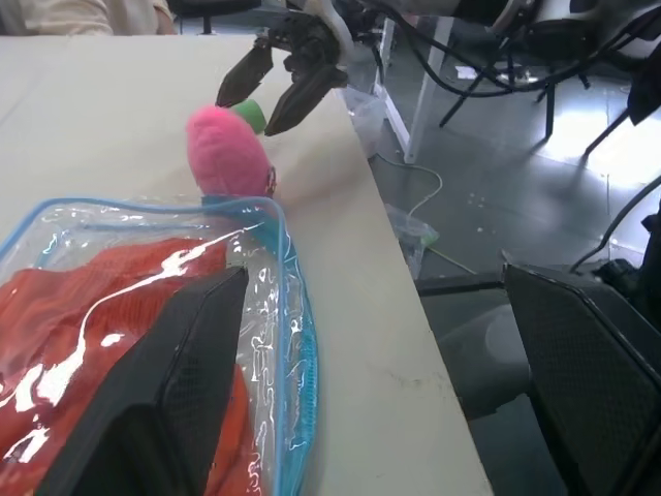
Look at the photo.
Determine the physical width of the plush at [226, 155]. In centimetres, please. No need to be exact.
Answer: 6 centimetres
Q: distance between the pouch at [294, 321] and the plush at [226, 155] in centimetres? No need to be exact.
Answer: 14 centimetres
